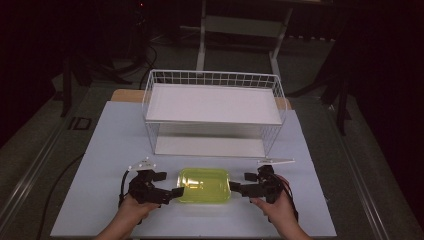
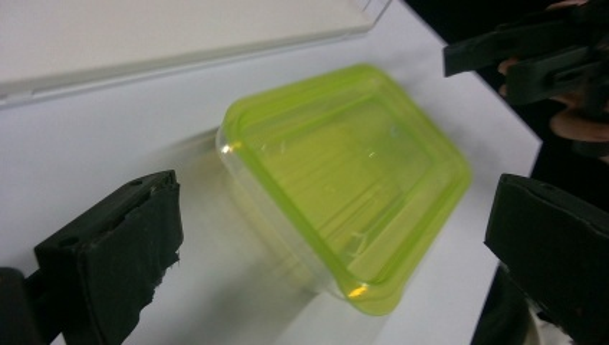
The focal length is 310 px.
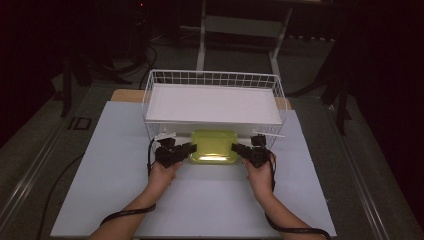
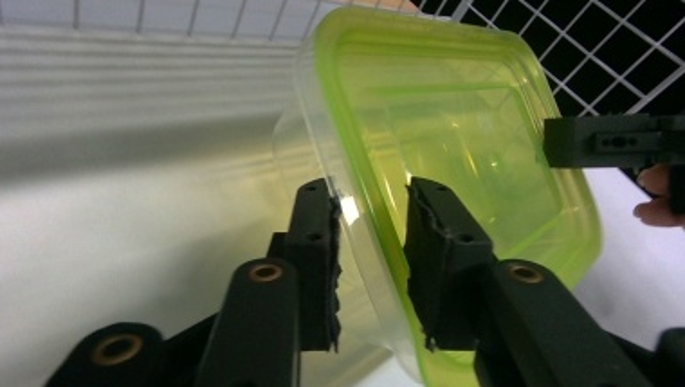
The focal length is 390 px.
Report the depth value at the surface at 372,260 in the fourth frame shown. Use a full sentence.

In camera coordinates, the surface at 372,260 in the fourth frame shown has a depth of 10cm.

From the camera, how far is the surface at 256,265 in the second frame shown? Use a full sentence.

Along the camera's viewing axis, the surface at 256,265 in the second frame shown is 16cm out.

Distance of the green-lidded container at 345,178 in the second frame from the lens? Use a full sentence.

The depth of the green-lidded container at 345,178 in the second frame is 22cm.

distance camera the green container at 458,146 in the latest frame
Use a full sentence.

The green container at 458,146 in the latest frame sits 18cm from the camera.

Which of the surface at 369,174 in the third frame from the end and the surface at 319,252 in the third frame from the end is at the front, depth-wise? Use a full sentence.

Between the surface at 369,174 in the third frame from the end and the surface at 319,252 in the third frame from the end, the one more in the foreground is the surface at 319,252 in the third frame from the end.

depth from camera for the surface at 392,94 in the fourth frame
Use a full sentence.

From the lens, the surface at 392,94 in the fourth frame is about 16cm away.

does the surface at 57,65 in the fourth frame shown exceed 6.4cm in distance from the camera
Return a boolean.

True

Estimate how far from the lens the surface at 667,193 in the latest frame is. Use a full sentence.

Judging by eye, the surface at 667,193 in the latest frame is 20cm from the camera.

